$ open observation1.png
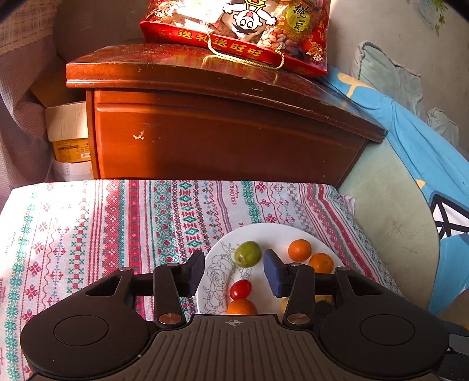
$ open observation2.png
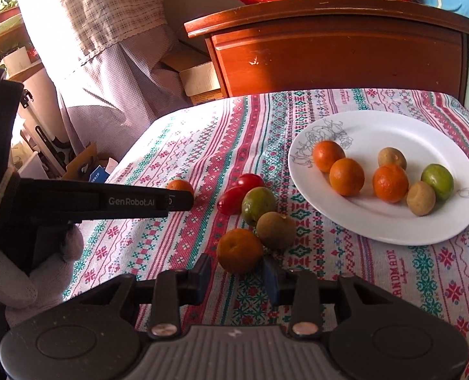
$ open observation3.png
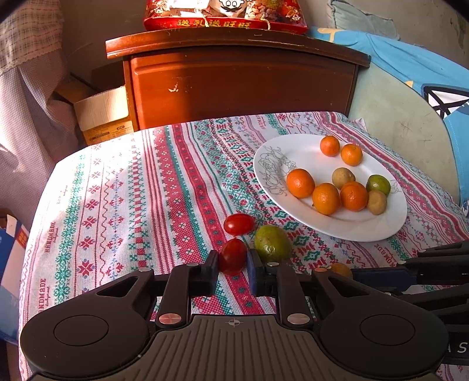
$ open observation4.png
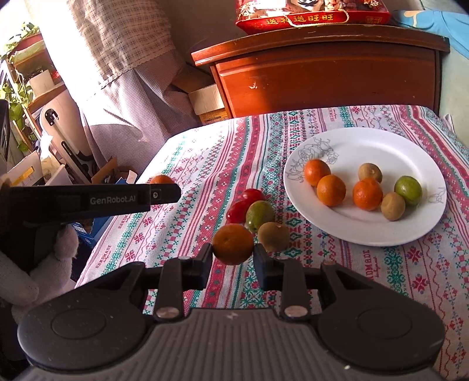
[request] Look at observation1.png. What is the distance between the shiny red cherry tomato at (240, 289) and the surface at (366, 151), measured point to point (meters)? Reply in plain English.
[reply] Straight-line distance, the shiny red cherry tomato at (240, 289) to the surface at (366, 151): 0.352m.
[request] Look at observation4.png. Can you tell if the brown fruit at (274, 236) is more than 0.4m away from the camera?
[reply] No.
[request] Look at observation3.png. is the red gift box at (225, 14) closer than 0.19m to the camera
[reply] No.
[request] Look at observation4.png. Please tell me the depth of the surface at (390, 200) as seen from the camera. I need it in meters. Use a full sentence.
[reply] Seen from the camera, the surface at (390, 200) lies at a depth of 0.162m.
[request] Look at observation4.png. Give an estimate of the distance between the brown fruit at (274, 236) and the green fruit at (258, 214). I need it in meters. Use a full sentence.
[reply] The green fruit at (258, 214) lies at a distance from the brown fruit at (274, 236) of about 0.032m.
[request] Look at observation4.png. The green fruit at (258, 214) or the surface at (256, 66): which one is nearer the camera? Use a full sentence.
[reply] Of the green fruit at (258, 214) and the surface at (256, 66), the camera is closer to the green fruit at (258, 214).
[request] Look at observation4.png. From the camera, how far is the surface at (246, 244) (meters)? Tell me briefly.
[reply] From the lens, the surface at (246, 244) is about 0.136m away.
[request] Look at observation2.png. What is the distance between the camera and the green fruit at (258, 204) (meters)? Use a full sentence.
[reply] In camera coordinates, the green fruit at (258, 204) has a depth of 0.186m.
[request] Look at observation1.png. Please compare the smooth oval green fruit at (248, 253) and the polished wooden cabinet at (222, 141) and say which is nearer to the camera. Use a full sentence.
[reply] In the depth comparison of the smooth oval green fruit at (248, 253) and the polished wooden cabinet at (222, 141), the closer one is the smooth oval green fruit.
